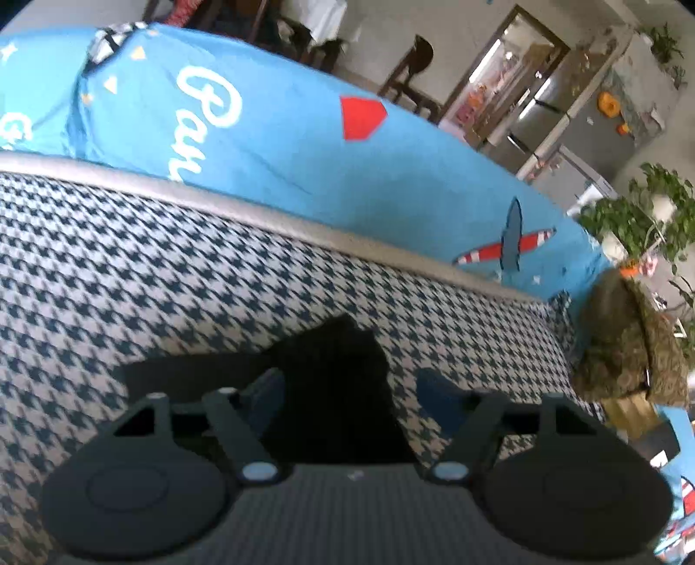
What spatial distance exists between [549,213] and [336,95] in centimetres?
39.2

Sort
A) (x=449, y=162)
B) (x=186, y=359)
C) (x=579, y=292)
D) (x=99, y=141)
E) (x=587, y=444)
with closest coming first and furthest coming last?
(x=587, y=444) < (x=186, y=359) < (x=99, y=141) < (x=449, y=162) < (x=579, y=292)

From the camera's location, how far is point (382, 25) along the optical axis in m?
2.652

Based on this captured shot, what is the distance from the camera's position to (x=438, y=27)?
8.499ft

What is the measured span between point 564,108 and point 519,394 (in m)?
1.988

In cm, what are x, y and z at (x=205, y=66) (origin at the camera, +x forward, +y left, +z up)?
(25.2, 16.0, 25.0)

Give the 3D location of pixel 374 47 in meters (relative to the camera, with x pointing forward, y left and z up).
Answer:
(2.851, -0.220, 2.864)

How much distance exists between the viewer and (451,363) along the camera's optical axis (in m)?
0.356

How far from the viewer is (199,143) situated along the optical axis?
11.83 inches

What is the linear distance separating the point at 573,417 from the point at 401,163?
361mm

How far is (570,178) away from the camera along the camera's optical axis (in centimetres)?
133.8

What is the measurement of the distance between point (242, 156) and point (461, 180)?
28.3 cm

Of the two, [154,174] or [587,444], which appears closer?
[587,444]

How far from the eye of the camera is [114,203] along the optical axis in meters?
0.265

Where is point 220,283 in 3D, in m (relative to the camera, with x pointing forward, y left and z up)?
(0.280, 0.123, 0.016)

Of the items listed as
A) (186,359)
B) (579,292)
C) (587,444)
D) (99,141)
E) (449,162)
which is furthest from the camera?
(579,292)

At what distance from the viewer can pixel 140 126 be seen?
264 millimetres

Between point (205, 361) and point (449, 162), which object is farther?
point (449, 162)

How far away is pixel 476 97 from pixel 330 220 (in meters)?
4.309

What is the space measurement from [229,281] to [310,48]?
1698mm

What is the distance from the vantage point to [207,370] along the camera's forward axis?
0.698 feet

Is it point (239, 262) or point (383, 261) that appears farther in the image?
point (383, 261)

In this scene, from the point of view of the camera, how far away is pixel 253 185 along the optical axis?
347 millimetres
